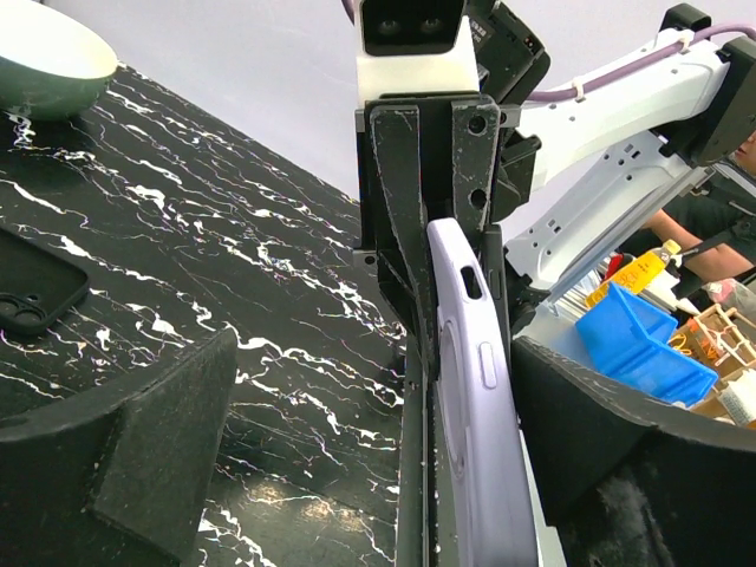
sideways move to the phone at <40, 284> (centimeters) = 27.1 to the left
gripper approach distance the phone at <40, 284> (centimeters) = 15.5
